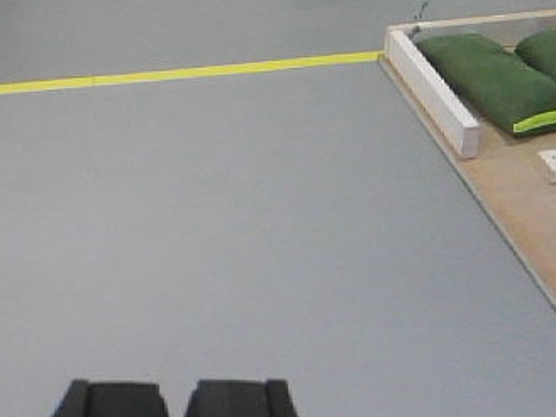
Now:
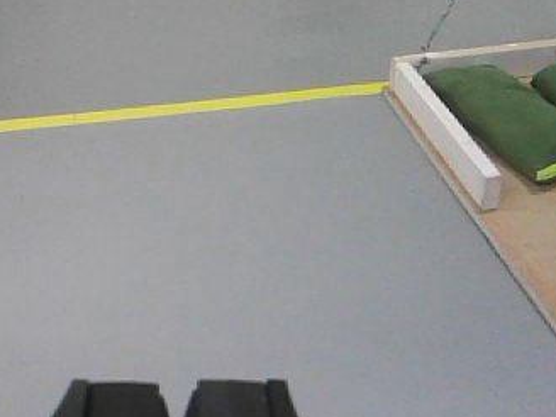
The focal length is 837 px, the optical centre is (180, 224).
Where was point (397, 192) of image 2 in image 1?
[387, 144]
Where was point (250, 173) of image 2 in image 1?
[253, 128]
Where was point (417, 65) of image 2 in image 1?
[410, 33]
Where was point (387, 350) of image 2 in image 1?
[369, 272]
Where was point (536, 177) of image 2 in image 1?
[513, 130]
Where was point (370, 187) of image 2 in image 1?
[362, 140]
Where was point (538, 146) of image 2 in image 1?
[515, 102]
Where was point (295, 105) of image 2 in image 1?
[297, 71]
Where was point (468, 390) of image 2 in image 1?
[439, 304]
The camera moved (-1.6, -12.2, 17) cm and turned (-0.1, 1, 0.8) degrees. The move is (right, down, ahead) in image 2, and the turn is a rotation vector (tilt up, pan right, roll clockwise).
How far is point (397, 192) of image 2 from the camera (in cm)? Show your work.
In image 1: (387, 144)
Lens distortion: small
With the camera's turn undone = (387, 144) rotated by (0.1, -1, -0.8) degrees = (370, 140)
Shift in y = 140 - 192 = -52 px
Pixels from centre = 140 - 224 = -84 px
Depth = (focal length * move down - pixels from centre * move ahead) / shift = (837 * (-12.2) - (-84) * 17) / (-52) = (-10211.4 - (-1428)) / (-52) = -8783.4 / (-52) = 168.9 cm
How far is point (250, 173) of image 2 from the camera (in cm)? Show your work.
In image 1: (253, 128)
Lens distortion: small
With the camera's turn undone = (253, 128) rotated by (0.1, -1, -0.8) degrees = (237, 126)
Shift in y = 126 - 173 = -47 px
Pixels from centre = 126 - 224 = -98 px
Depth = (focal length * move down - pixels from centre * move ahead) / shift = (837 * (-12.2) - (-98) * 17) / (-47) = (-10211.4 - (-1666)) / (-47) = -8545.4 / (-47) = 181.8 cm
